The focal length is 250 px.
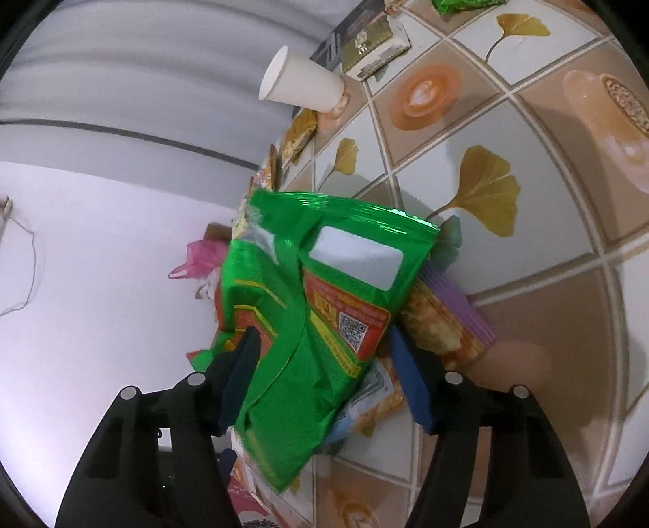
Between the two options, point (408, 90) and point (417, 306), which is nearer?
point (417, 306)

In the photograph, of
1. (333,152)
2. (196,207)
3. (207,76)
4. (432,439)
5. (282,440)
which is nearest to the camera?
(432,439)

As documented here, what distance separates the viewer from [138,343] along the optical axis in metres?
1.13

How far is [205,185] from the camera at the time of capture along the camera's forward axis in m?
1.05

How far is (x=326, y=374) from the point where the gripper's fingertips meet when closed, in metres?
0.03

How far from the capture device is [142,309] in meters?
1.19

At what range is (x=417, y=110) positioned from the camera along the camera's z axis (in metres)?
0.14

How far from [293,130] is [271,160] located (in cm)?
6.8

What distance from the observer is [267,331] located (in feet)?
0.66

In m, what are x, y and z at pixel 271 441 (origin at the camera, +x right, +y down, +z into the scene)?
(-0.037, 0.128, 0.150)

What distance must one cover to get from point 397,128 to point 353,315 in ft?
0.46

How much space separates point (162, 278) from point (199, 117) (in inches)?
37.82

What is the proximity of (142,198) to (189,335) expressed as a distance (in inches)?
33.09

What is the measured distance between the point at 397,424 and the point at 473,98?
19.4cm

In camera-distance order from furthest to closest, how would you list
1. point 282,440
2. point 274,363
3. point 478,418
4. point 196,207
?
point 196,207
point 274,363
point 282,440
point 478,418

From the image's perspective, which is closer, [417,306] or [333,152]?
[417,306]

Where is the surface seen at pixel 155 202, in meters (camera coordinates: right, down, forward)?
(-0.787, -0.310, 0.969)

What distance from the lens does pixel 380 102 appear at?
7.11 inches

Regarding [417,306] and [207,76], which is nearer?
[417,306]

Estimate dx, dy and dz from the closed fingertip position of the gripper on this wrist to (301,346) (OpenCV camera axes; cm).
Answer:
(-1.4, 1.6, 3.3)

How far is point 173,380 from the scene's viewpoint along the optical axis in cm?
118.6

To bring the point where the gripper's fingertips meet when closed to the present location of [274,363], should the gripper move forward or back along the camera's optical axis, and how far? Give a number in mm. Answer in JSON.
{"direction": "forward", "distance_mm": 54}

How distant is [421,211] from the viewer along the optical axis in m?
0.13

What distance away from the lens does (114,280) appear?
1122 millimetres

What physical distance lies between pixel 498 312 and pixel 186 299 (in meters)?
1.58

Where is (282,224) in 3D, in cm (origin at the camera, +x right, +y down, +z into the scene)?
(-2.4, -2.7, 15.2)

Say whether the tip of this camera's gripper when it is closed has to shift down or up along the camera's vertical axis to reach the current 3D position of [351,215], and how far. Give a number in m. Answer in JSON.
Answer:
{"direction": "up", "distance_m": 0.062}
